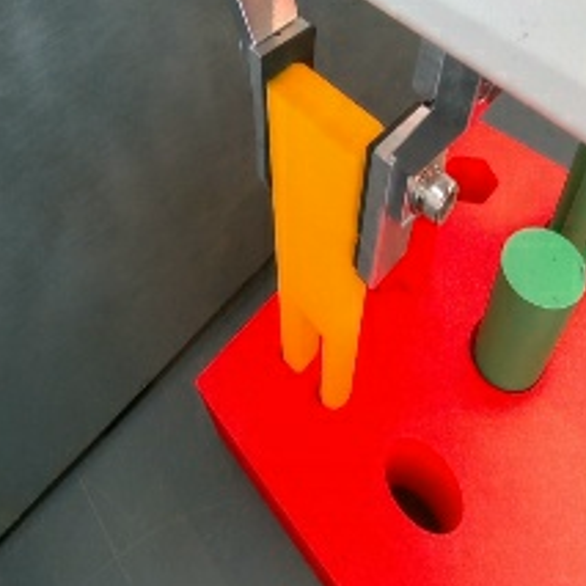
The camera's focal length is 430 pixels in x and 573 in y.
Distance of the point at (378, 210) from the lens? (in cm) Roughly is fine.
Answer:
About 11 cm.
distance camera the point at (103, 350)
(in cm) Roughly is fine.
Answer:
It's roughly 27 cm from the lens.
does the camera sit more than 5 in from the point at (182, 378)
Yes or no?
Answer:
Yes
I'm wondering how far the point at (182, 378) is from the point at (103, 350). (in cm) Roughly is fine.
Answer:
Straight line: 5 cm.
